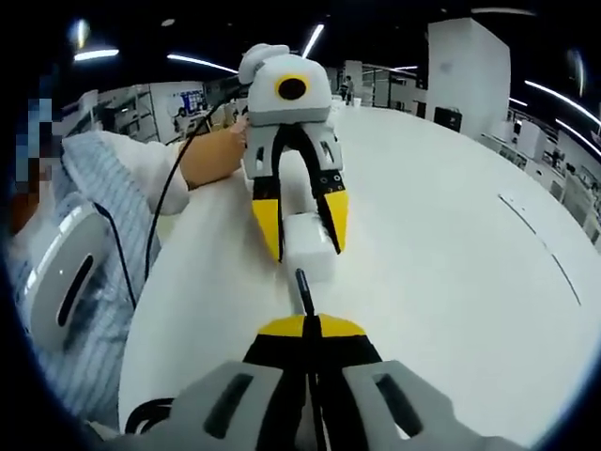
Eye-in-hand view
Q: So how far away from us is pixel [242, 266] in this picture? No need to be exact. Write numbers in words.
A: one hundred seventy-four millimetres
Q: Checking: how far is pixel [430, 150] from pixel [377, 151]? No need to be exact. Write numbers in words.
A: one hundred ninety-six millimetres
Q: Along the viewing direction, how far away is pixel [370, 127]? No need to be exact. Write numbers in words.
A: six hundred seventy-five millimetres
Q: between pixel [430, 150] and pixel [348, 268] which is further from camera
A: pixel [430, 150]
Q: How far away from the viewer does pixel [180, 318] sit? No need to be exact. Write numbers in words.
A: one hundred twenty-seven millimetres
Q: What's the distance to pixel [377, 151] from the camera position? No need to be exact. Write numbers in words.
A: four hundred twenty millimetres
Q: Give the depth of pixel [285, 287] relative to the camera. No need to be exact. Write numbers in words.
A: one hundred fifty-five millimetres
